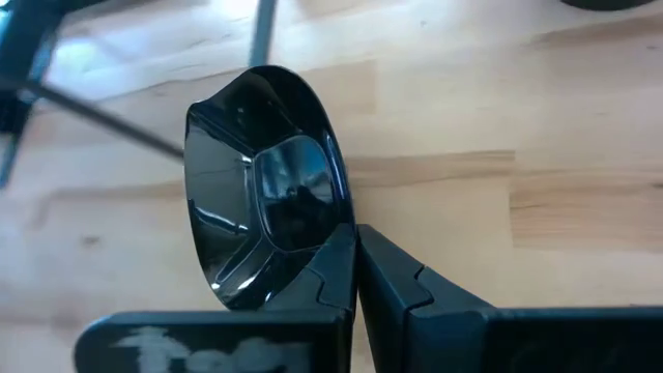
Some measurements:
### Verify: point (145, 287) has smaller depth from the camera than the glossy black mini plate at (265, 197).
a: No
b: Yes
a

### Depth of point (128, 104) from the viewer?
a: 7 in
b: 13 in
b

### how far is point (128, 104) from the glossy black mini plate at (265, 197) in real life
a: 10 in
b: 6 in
a

